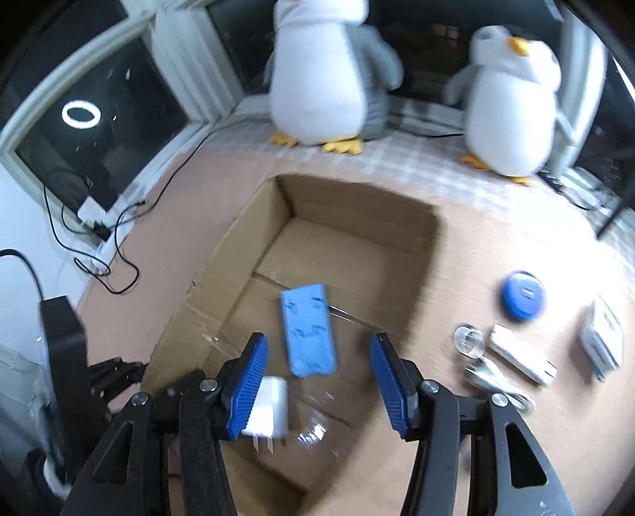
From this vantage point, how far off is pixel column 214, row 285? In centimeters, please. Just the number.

21.0

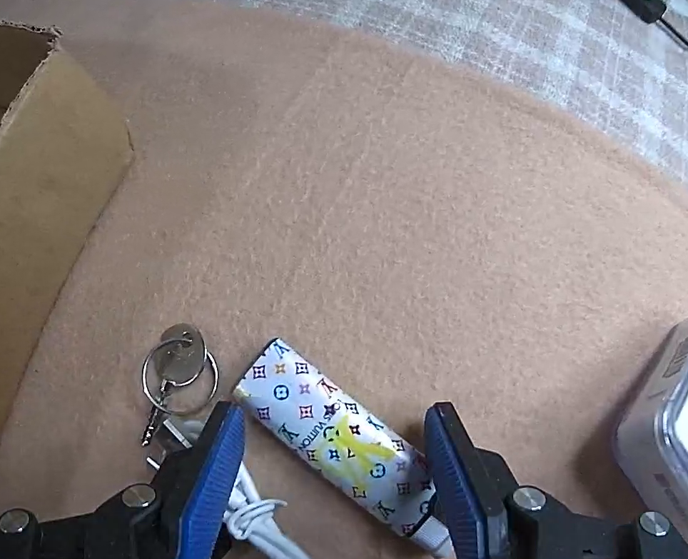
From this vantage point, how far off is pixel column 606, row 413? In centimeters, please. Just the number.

12.4

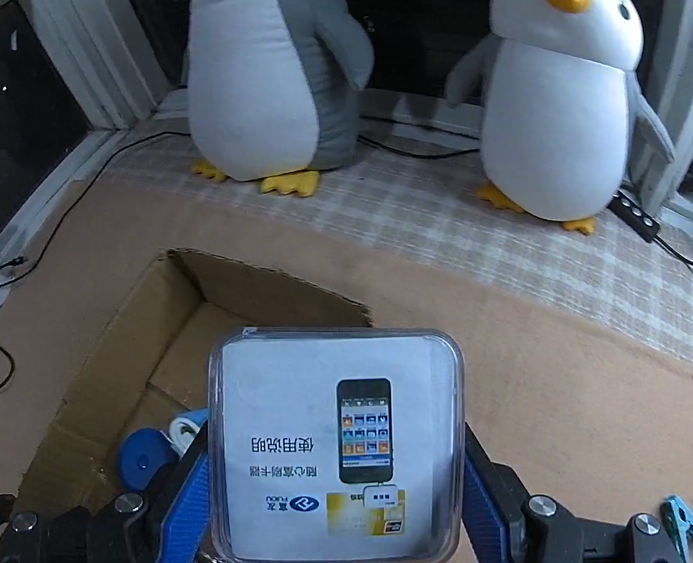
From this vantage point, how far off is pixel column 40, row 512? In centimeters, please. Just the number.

17.1

